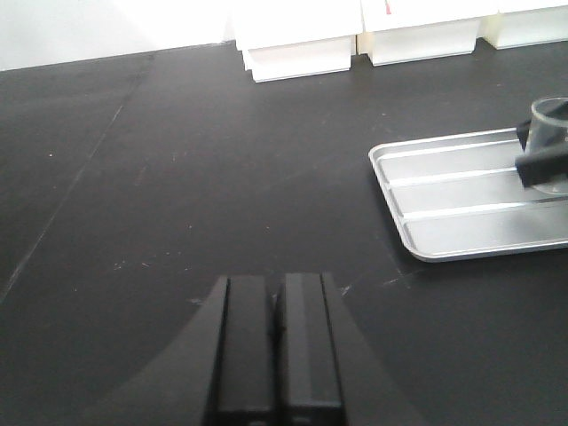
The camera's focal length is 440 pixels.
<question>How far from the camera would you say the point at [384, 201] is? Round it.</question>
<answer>35 centimeters.</answer>
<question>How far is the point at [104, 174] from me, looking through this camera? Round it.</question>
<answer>45 centimeters.</answer>
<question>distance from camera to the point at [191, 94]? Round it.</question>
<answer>59 centimeters.</answer>
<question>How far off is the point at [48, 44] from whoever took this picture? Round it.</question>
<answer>76 centimeters.</answer>
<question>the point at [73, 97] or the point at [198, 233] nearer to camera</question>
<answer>The point at [198, 233].</answer>
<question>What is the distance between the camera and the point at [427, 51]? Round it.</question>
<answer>56 centimeters.</answer>
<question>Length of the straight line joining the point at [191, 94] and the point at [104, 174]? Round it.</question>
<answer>19 centimeters.</answer>
